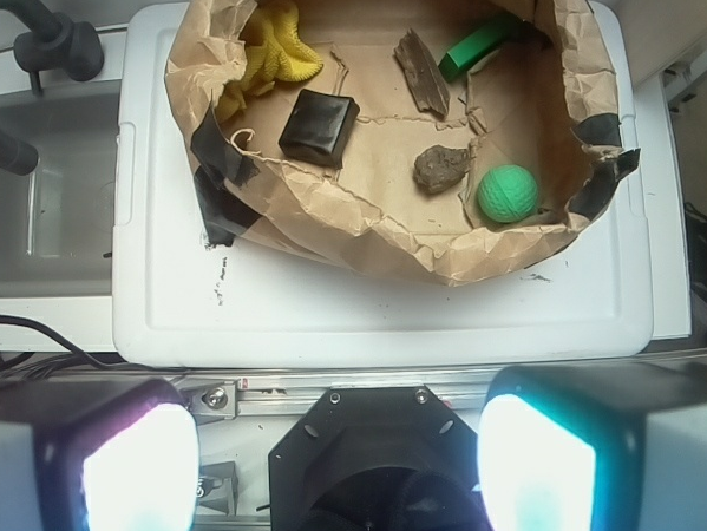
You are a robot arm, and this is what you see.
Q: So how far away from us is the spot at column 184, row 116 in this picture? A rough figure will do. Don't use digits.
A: Eight inches
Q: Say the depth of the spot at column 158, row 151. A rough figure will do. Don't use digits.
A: Twelve inches
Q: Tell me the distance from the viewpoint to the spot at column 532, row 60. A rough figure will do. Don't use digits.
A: Twelve inches
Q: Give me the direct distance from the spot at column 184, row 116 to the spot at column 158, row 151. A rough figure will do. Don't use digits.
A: Five inches
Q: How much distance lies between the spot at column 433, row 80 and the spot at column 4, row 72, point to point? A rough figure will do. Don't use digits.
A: Fifteen inches
